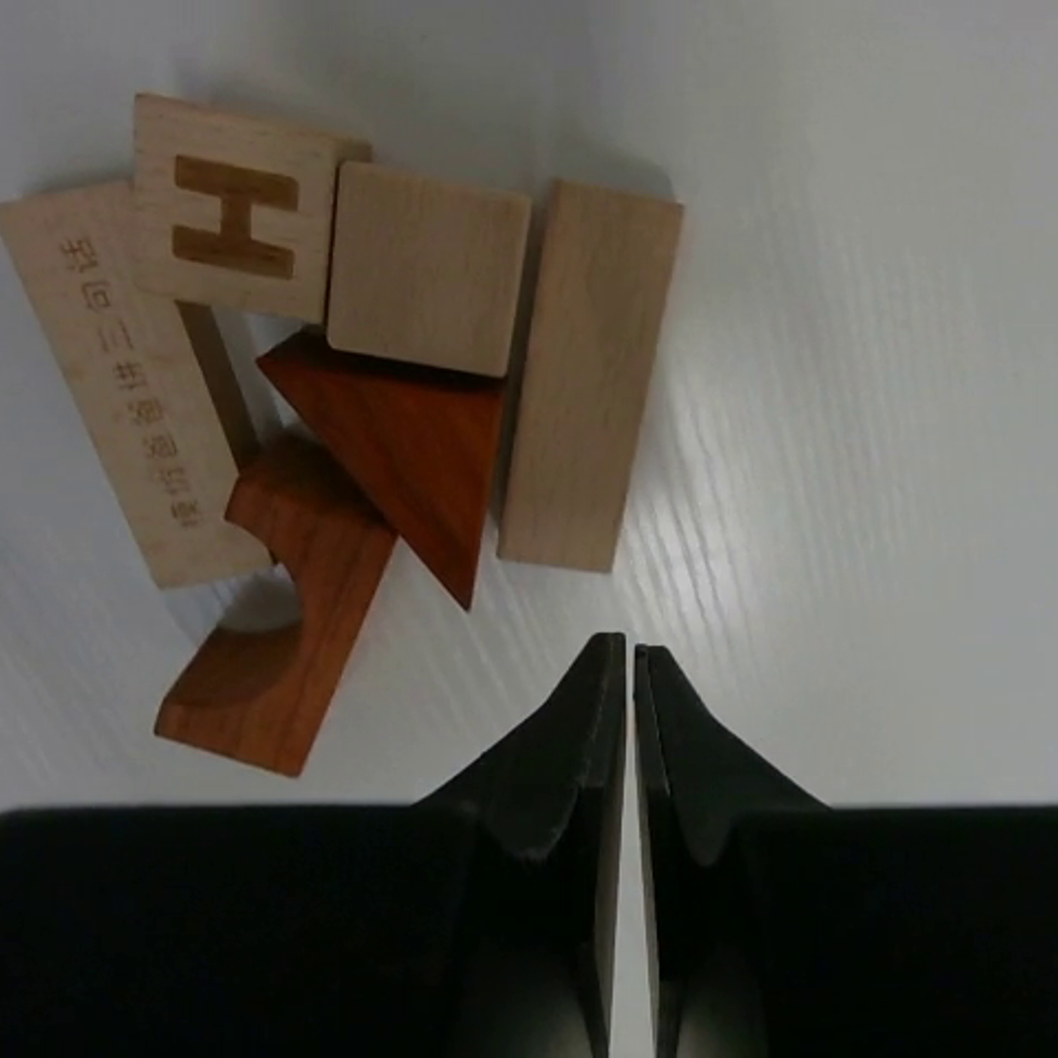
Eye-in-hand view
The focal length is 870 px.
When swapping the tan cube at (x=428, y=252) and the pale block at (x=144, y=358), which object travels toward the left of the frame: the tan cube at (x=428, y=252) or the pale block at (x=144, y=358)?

the tan cube

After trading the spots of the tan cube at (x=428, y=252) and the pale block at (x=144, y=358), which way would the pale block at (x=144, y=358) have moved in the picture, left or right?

right

